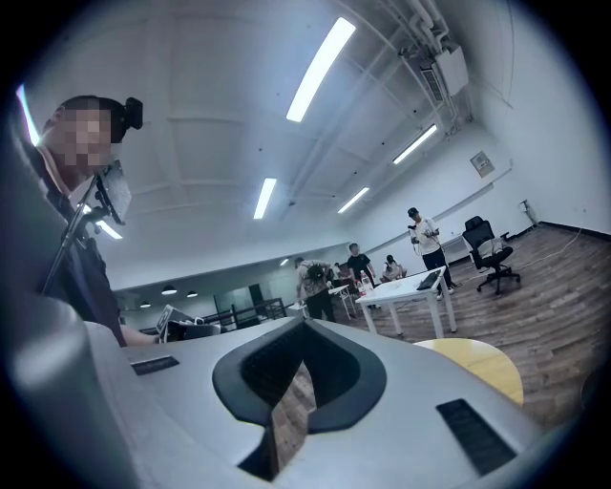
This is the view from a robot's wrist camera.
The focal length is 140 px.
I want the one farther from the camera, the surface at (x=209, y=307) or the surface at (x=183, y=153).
the surface at (x=209, y=307)
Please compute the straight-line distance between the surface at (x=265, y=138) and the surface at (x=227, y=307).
about 950 cm
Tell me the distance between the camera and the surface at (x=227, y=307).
about 831 cm
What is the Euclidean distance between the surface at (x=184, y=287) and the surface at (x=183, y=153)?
about 834 cm
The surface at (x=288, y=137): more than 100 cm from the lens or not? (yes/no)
yes
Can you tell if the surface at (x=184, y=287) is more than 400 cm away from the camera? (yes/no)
yes
